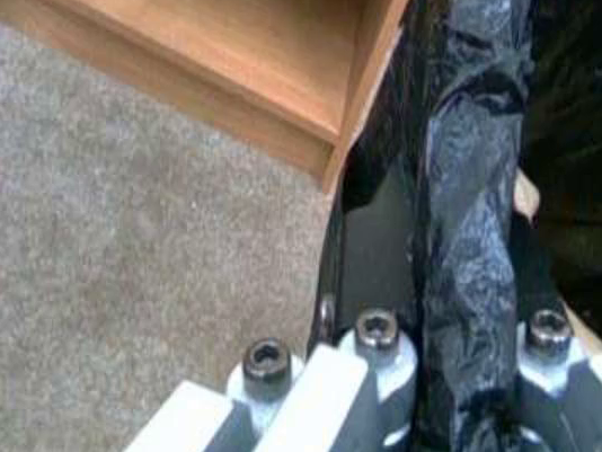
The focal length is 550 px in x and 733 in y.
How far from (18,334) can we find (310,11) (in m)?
0.400

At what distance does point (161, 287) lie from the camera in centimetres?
50.9

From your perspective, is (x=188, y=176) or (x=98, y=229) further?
(x=188, y=176)

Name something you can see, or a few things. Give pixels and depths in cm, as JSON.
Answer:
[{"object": "black bag", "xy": [467, 168], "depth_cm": 9.7}]

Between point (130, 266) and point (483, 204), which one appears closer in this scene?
point (483, 204)

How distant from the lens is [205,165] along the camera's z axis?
591mm

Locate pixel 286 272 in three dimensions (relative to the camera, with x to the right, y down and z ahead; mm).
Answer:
(-12, 34, 558)

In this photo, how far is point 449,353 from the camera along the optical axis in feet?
0.287

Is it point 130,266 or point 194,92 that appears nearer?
point 130,266

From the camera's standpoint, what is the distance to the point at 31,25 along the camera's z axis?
1.930 ft

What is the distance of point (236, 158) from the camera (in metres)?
0.609

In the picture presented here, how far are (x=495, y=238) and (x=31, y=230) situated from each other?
0.479 m

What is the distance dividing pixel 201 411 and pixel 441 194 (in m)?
0.048

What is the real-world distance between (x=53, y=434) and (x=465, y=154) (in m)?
0.407

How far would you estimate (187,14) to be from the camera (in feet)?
1.941

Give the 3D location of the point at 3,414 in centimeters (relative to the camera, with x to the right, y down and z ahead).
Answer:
(-20.8, 9.9, 42.4)

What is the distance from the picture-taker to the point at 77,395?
0.444 metres

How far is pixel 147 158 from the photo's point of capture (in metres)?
0.570
